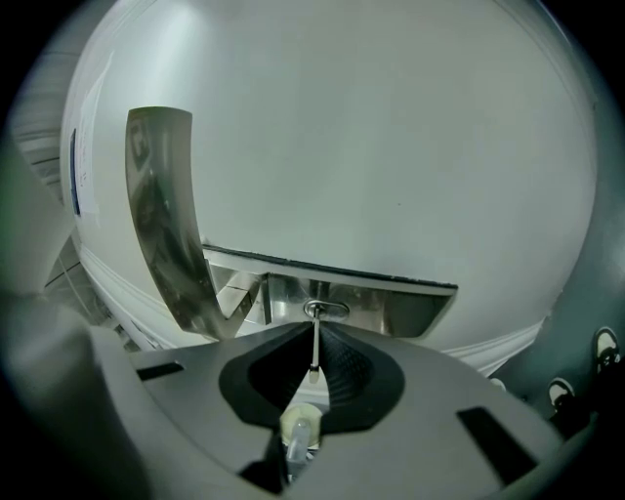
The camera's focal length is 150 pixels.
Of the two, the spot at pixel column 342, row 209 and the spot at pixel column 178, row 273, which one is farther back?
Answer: The spot at pixel column 342, row 209 lies farther out.
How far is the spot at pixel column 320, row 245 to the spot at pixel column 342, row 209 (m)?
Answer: Estimated: 0.031 m.
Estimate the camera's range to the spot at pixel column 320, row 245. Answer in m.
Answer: Roughly 0.110 m from the viewpoint.
